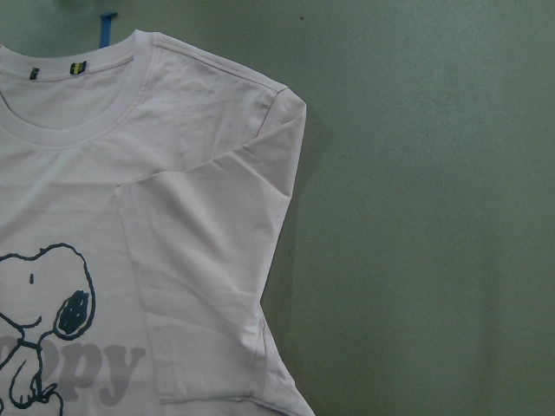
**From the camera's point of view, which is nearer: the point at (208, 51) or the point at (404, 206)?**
The point at (404, 206)

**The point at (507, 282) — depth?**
27.2 cm

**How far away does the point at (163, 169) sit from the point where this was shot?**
33.8 cm

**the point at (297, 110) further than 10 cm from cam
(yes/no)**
Yes

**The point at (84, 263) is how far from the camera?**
33.6 cm

